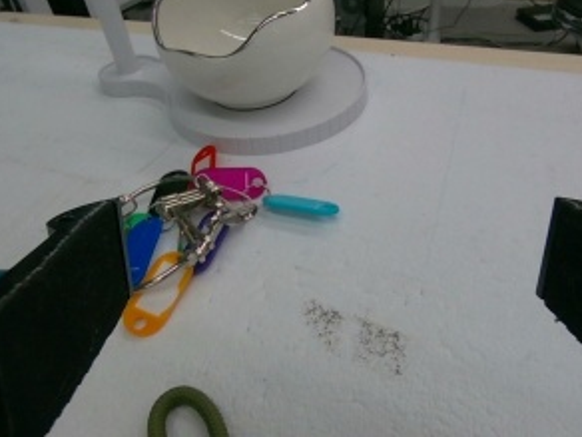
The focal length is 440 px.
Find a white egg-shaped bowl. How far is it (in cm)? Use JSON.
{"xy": [244, 14], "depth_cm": 36.7}
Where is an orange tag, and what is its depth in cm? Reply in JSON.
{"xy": [144, 322], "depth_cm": 21.6}
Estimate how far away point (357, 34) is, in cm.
169.6
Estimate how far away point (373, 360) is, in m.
0.192
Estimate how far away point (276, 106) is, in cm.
33.7
